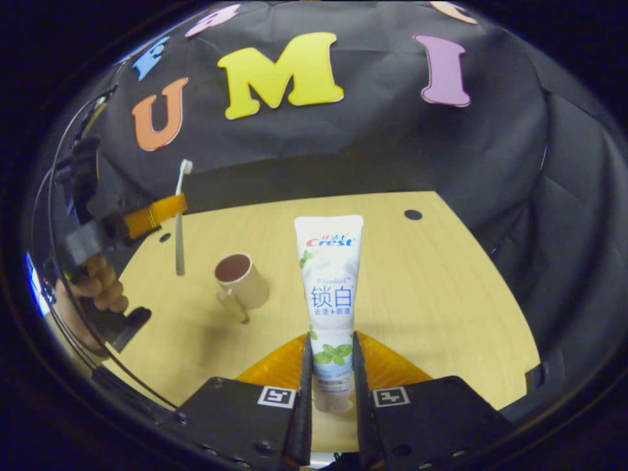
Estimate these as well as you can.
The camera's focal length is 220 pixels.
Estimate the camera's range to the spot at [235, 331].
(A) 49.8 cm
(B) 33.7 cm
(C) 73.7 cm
B
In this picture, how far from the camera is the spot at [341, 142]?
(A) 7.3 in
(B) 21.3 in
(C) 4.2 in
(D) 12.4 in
B
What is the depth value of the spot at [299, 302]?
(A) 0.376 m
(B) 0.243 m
A
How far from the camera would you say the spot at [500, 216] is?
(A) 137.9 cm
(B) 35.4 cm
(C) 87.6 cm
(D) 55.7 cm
D
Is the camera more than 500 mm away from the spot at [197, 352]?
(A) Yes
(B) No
B
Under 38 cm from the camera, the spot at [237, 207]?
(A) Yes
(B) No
B
